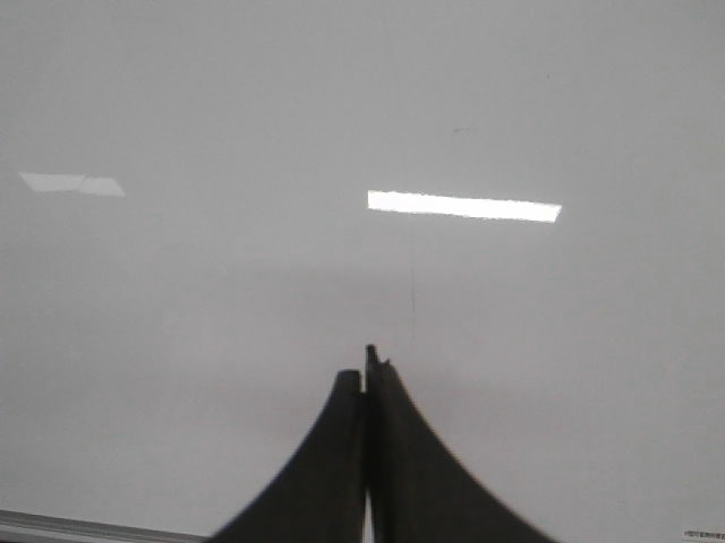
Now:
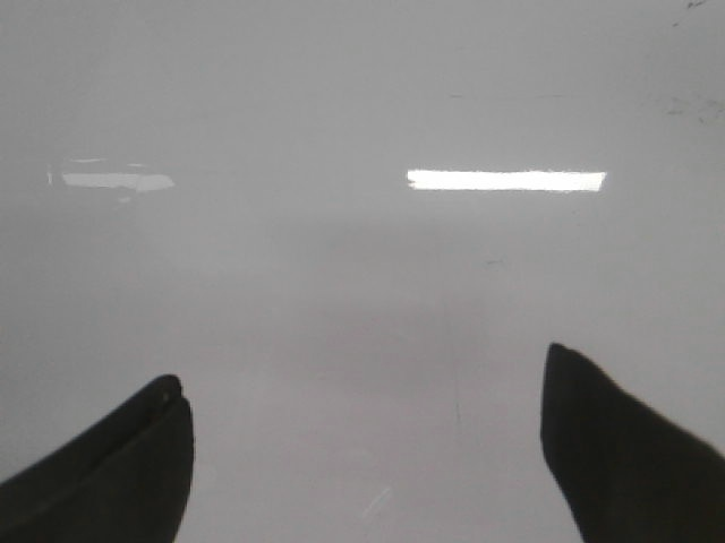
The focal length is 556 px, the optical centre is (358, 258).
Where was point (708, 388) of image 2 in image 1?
[684, 267]
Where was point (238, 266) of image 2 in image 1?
[173, 128]
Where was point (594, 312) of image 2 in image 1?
[565, 184]
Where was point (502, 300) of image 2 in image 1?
[467, 170]
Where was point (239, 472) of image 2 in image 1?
[160, 368]
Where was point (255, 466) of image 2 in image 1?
[179, 361]
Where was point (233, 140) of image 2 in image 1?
out of view
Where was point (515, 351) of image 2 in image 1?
[479, 227]
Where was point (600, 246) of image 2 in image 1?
[575, 111]
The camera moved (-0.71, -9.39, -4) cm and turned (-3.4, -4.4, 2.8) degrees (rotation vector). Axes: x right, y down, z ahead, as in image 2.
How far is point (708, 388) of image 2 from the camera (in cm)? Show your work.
In image 1: (684, 267)
Lens distortion: small
Corrected for the turn = (684, 267) rotated by (3.4, 4.4, -2.8) degrees = (744, 216)
Shift in y = 216 - 388 = -172 px
Pixels from centre = 216 - 258 = -42 px
Depth = (focal length * move down - pixels from centre * move ahead) / shift = (556 * (-9.39) - (-42) * (-4)) / (-172) = (-5220.84 - 168) / (-172) = -5388.84 / (-172) = 31.3 cm
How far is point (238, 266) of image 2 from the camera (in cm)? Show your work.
In image 1: (173, 128)
Lens distortion: small
Corrected for the turn = (173, 128) rotated by (3.4, 4.4, -2.8) degrees = (210, 104)
Shift in y = 104 - 266 = -162 px
Pixels from centre = 104 - 258 = -154 px
Depth = (focal length * move down - pixels from centre * move ahead) / shift = (556 * (-9.39) - (-154) * (-4)) / (-162) = (-5220.84 - 616) / (-162) = -5836.84 / (-162) = 36.0 cm
